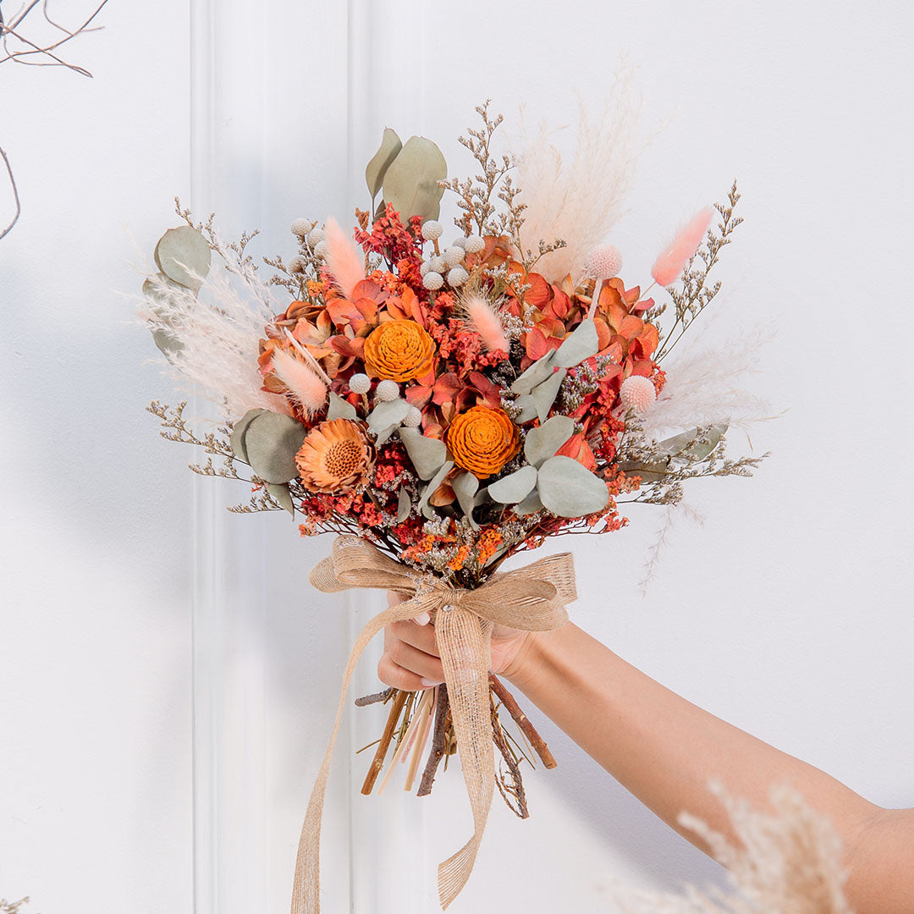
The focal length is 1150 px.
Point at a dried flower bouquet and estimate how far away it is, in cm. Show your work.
Position in the image: (440, 411)
Edges: (390, 132), (461, 883)
Apparent size = √((461 − 390)² + (883 − 132)²) = 754 px
Physical size ≈ 40.0 cm
Distance = focal length × physical size ÷ apparent size = 1150 × 40.0 ÷ 754 = 61.0 cm
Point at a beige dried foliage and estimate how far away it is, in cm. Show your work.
Position in the image: (580, 178)
Edges: (536, 270), (631, 67)
Apparent size = √((631 − 536)² + (270 − 67)²) = 224 px
Physical size ≈ 12.2 cm
Distance = focal length × physical size ÷ apparent size = 1150 × 12.2 ÷ 224 = 62.6 cm
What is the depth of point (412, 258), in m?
0.62
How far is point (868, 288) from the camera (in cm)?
76.6
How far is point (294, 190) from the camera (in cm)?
78.5
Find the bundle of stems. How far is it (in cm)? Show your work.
Position in the image: (440, 730)
Edges: (355, 703), (551, 754)
Apparent size = √((551 − 355)² + (754 − 703)²) = 203 px
Physical size ≈ 12.6 cm
Distance = focal length × physical size ÷ apparent size = 1150 × 12.6 ÷ 203 = 71.4 cm
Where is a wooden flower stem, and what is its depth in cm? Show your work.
Position in the image: (512, 770)
Edges: (492, 700), (521, 818)
Apparent size = √((521 − 492)² + (818 − 700)²) = 122 px
Physical size ≈ 7.6 cm
Distance = focal length × physical size ÷ apparent size = 1150 × 7.6 ÷ 122 = 71.6 cm
